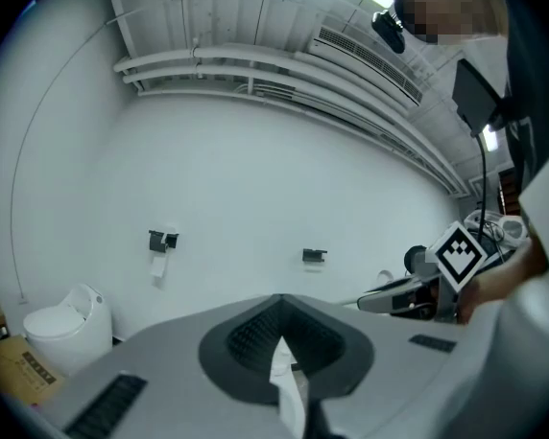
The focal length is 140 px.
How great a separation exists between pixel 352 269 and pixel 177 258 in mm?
1468

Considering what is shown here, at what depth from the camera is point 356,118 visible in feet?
4.660

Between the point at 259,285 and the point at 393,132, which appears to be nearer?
the point at 259,285

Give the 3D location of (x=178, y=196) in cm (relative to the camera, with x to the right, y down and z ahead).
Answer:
(-74.6, -18.5, 101.1)

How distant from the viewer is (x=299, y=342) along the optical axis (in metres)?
0.077

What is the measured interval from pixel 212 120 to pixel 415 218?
9.200 ft

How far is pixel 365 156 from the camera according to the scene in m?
1.544

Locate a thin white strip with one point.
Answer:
[287,386]

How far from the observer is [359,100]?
1.151 metres

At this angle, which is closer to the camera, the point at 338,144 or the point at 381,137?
the point at 338,144

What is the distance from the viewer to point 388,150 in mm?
1654

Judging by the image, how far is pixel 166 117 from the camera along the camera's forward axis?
1098 millimetres

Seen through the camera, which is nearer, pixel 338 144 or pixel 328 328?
pixel 328 328

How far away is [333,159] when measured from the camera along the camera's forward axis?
4.590ft

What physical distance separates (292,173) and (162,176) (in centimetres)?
109.6

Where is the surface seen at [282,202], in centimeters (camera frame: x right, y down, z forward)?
(6.6, -13.8, 117.6)

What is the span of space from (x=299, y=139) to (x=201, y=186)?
1037mm

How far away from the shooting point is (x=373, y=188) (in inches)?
57.41
